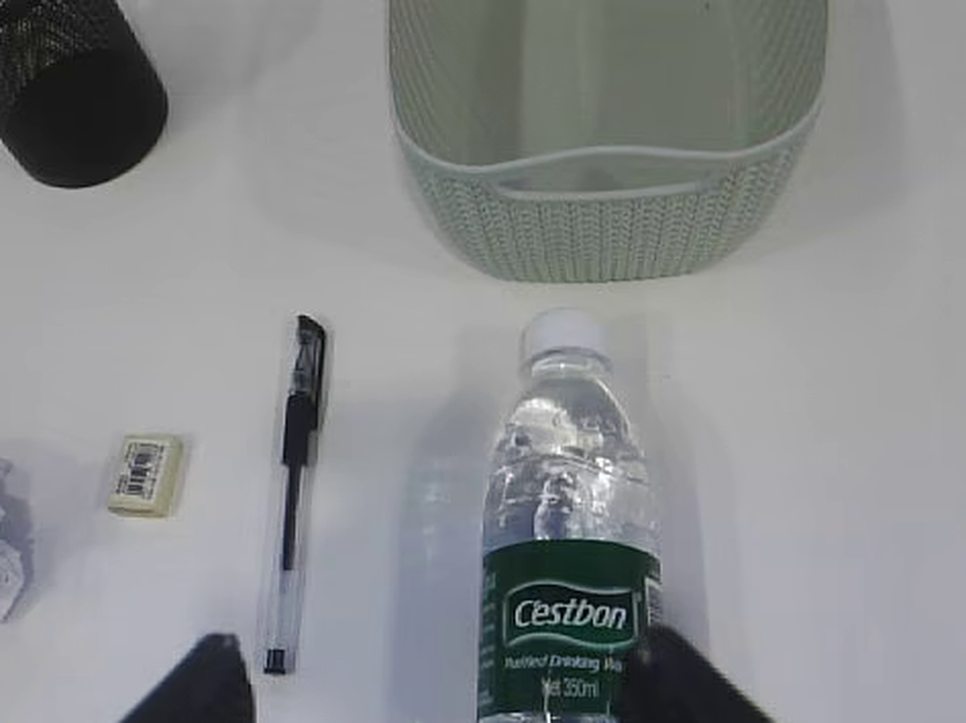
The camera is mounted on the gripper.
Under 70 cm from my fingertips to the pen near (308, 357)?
Yes.

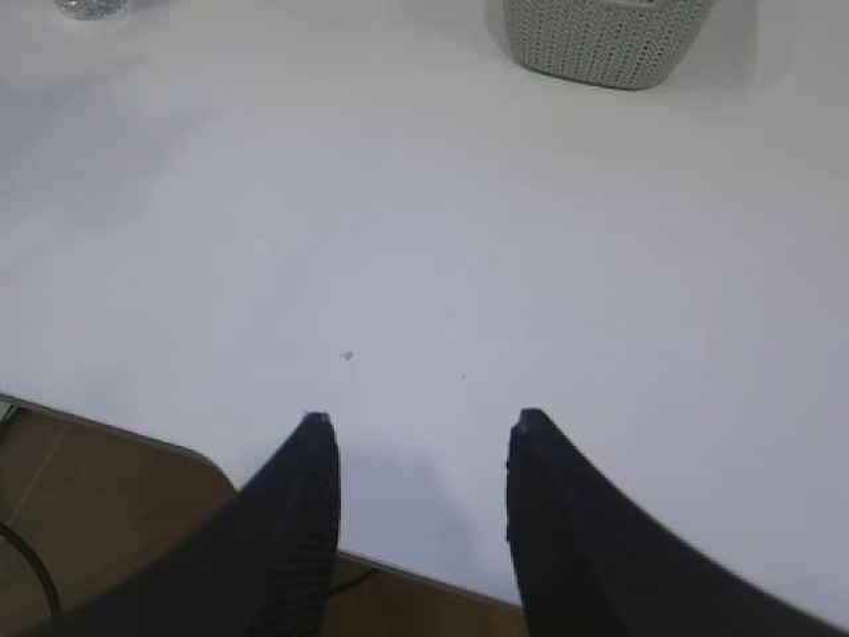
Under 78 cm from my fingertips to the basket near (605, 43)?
Yes.

